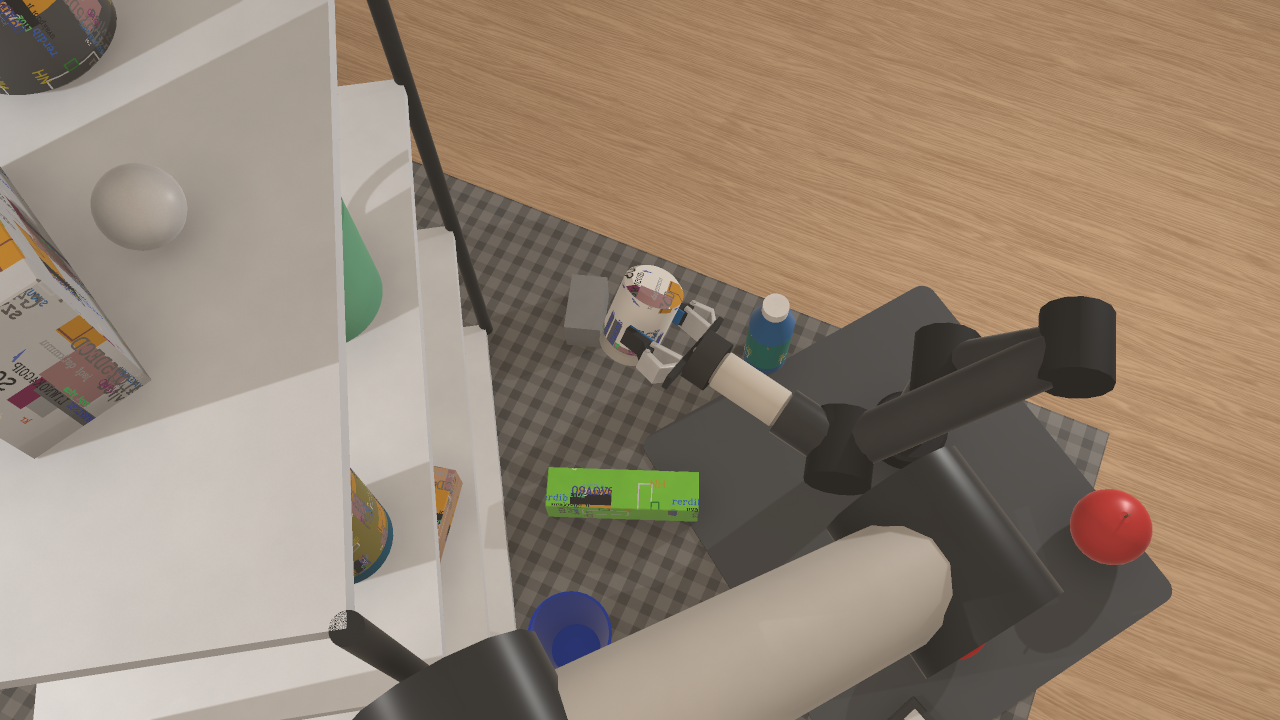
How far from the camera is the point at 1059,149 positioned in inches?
89.36

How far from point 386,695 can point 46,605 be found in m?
0.151

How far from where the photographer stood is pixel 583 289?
123.9cm

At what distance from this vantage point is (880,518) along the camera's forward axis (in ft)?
2.112

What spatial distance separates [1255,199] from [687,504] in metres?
1.756

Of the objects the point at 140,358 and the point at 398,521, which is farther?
the point at 398,521

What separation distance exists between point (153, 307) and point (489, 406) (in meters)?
0.718

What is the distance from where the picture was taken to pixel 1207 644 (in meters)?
1.815

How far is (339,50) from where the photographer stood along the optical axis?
7.921ft

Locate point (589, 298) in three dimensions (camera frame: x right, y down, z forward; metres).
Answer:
(-0.061, -0.075, 1.233)

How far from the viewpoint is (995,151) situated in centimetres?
227.0

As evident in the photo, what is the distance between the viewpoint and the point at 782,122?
2.310 m

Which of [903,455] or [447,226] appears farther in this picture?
[903,455]

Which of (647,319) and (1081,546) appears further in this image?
(1081,546)

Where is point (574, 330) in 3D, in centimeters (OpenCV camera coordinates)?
(-7.9, -3.6, 122.3)

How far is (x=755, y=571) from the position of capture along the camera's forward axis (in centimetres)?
113.7

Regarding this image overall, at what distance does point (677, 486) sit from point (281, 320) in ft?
2.273
